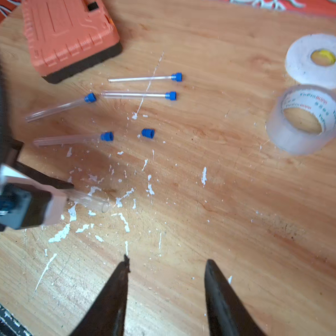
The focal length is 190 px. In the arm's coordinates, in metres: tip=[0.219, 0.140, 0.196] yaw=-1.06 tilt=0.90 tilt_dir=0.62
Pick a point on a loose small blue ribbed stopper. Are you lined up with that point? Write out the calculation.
Loose small blue ribbed stopper: at (148, 132)
Where the gripper would land if lowered straight down: (185, 261)
Offset right in the image ≈ -0.060 m
Offset up in the image ≈ 0.192 m
Image right, in the arm's axes = (cos(yaw), sin(yaw)) = (cos(-1.06), sin(-1.06)) = (0.489, -0.872)
Image up, in the arm's axes = (-sin(yaw), cos(yaw)) = (0.872, 0.489)
Move = offset right * image right + offset up * image up = -0.060 * (0.489, -0.872) + 0.192 * (0.872, 0.489) = (0.138, 0.146) m
Goal = tip + move = (0.219, 0.140) + (0.138, 0.146) = (0.357, 0.286) m
Distance to move = sqrt(0.138^2 + 0.146^2) = 0.201 m
Lined up (within 0.02 m)? 0.201 >= 0.02, so no
